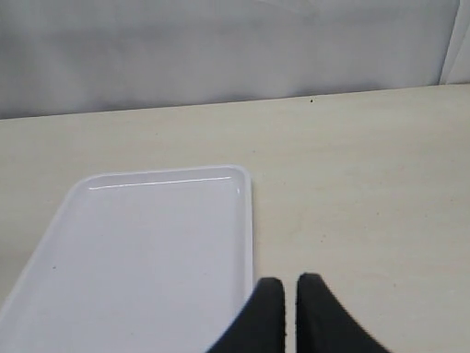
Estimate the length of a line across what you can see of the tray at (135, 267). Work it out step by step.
Physical span ~ 20.3 cm
Edges: (14, 285), (252, 268)
Apparent span = sqrt((252 - 14)**2 + (285 - 268)**2) = 239 px
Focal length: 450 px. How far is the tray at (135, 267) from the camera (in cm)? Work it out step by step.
Depth = focal length * physical span / apparent span = 450 * 20.3 / 239 = 38.2 cm
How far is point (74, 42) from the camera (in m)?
0.660
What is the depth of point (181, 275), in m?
0.400
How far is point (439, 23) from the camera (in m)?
0.677
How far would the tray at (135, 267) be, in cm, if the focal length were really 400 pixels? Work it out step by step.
Depth = focal length * physical span / apparent span = 400 * 20.3 / 239 = 34.0 cm
